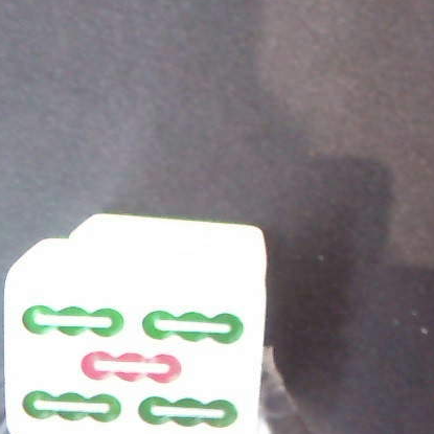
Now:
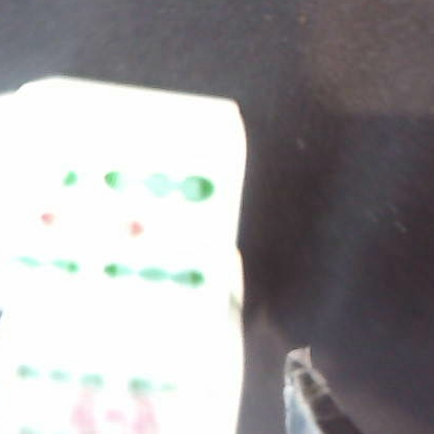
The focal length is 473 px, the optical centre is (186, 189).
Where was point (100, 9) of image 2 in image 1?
[138, 148]
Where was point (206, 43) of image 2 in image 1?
[233, 170]
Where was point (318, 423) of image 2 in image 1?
on the gripper
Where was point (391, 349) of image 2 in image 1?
out of view
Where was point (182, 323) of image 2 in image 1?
out of view
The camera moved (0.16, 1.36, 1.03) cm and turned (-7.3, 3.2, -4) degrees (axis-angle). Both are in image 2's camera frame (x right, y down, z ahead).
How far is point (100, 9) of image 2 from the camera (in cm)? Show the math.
Same point in image 1: (138, 148)
Lens distortion: small
With the camera's turn undone = (138, 148) rotated by (7.3, -3.2, 4) degrees = (115, 81)
Shift in y = 81 − 9 = 72 px
Pixels from centre = 81 − 189 = -108 px
Depth = (focal length × move down − pixels from centre × move ahead) / shift = (473 × 1.36 − (-108) × 1.03) / 72 = (643.28 − (-111.24)) / 72 = 754.52 / 72 = 10.5 cm
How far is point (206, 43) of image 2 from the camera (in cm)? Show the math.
Same point in image 1: (233, 170)
Lens distortion: small
With the camera's turn undone = (233, 170) rotated by (7.3, -3.2, 4) degrees = (210, 112)
Shift in y = 112 − 43 = 69 px
Pixels from centre = 112 − 189 = -77 px
Depth = (focal length × move down − pixels from centre × move ahead) / shift = (473 × 1.36 − (-77) × 1.03) / 69 = (643.28 − (-79.31)) / 69 = 722.59 / 69 = 10.5 cm
